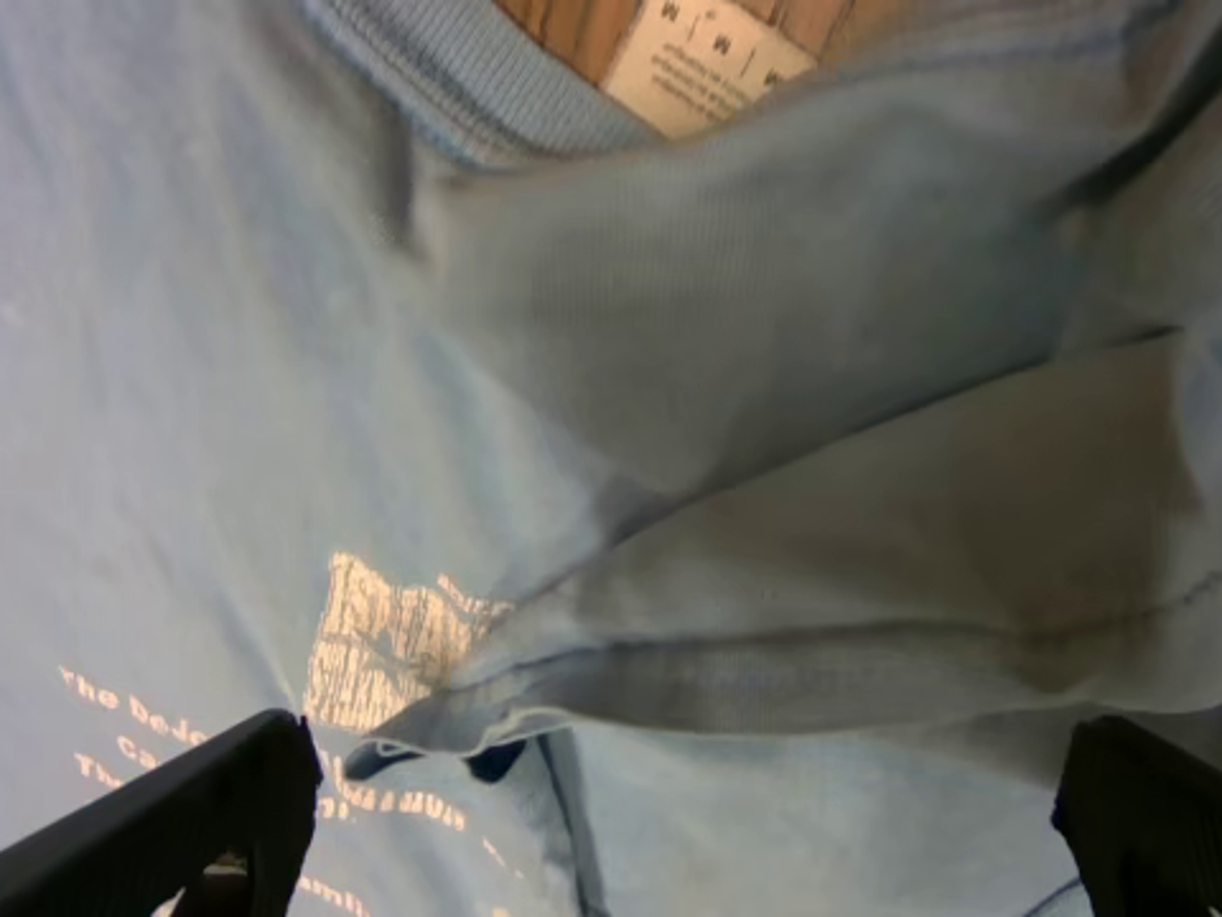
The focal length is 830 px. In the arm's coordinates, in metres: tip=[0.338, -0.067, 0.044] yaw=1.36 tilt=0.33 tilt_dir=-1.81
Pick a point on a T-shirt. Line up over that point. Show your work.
T-shirt: at (889, 429)
Where the gripper would land: (765, 590)
Offset right in the image ≈ 0.015 m
Offset up in the image ≈ 0.025 m
Image right, in the arm's axes = (cos(yaw), sin(yaw)) = (cos(1.36), sin(1.36)) = (0.209, 0.978)
Image up, in the arm's axes = (-sin(yaw), cos(yaw)) = (-0.978, 0.209)
Move = offset right * image right + offset up * image up = 0.015 * (0.209, 0.978) + 0.025 * (-0.978, 0.209) = (-0.021, 0.020) m
Target = tip + move = (0.338, -0.067) + (-0.021, 0.020) = (0.317, -0.047) m
Distance to move = sqrt((-0.021)^2 + 0.020^2) = 0.029 m
Already lined up (within 0.02 m)? 0.029 >= 0.02, so no
